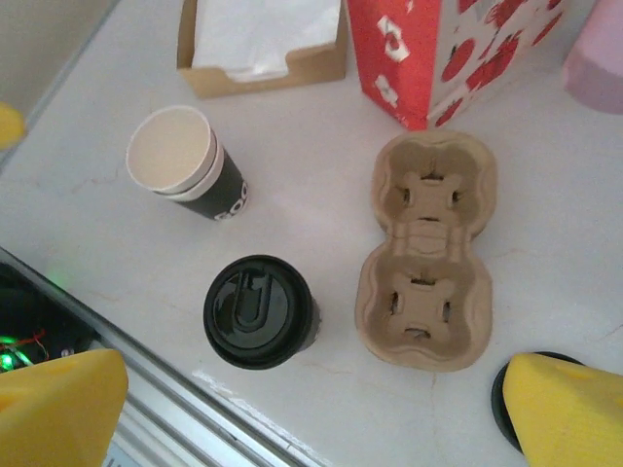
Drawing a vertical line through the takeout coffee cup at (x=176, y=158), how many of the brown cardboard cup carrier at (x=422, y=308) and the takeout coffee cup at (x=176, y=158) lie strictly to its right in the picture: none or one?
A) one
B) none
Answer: A
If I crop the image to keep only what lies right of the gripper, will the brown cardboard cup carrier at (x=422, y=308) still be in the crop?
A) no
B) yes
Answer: B
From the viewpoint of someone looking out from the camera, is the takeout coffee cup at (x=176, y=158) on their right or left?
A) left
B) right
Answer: A
